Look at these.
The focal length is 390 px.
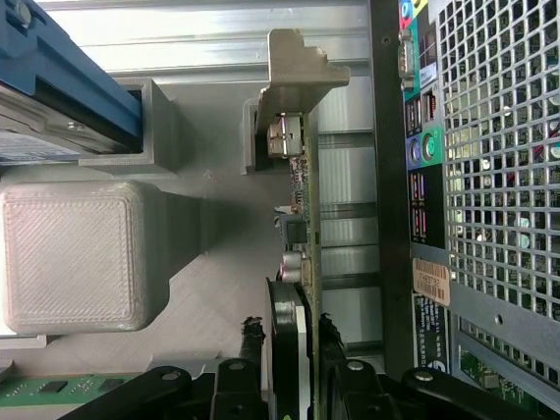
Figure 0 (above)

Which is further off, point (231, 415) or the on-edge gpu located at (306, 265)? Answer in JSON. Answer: {"value": "on-edge gpu located at (306, 265)"}
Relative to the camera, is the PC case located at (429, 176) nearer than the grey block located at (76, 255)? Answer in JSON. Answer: {"value": false}
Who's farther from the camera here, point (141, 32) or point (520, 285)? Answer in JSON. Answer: {"value": "point (141, 32)"}
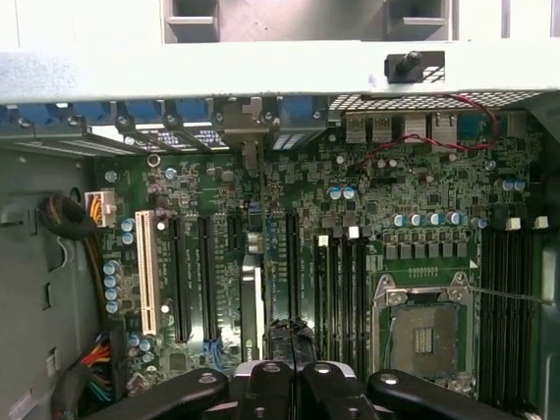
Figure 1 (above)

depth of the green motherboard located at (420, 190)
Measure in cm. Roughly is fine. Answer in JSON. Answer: {"value_cm": 28}
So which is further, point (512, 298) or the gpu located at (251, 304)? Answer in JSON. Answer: {"value": "point (512, 298)"}
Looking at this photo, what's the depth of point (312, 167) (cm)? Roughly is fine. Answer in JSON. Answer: {"value_cm": 28}
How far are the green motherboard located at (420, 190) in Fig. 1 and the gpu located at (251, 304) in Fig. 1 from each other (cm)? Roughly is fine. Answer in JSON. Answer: {"value_cm": 15}
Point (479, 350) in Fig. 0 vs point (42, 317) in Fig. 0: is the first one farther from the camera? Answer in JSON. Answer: {"value": true}
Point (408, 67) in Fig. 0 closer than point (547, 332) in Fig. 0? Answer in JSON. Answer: {"value": false}
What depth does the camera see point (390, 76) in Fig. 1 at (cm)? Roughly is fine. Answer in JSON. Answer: {"value_cm": 12}
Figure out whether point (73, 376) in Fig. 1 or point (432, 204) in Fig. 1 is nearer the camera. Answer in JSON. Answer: {"value": "point (73, 376) in Fig. 1"}
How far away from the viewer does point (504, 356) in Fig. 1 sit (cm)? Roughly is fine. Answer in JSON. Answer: {"value_cm": 29}
